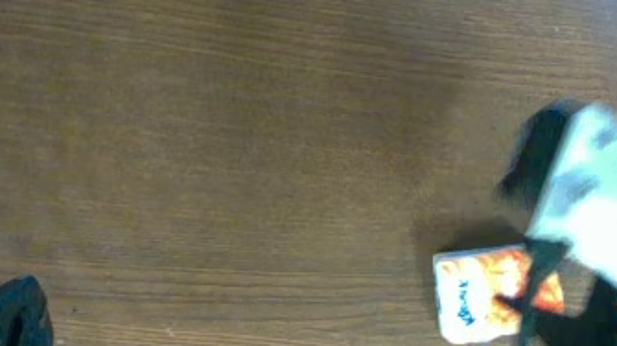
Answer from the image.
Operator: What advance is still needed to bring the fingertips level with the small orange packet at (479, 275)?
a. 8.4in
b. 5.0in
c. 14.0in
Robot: a. 8.4in
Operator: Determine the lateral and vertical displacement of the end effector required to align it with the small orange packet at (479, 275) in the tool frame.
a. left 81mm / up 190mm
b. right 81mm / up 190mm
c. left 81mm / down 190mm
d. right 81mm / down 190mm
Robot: d. right 81mm / down 190mm
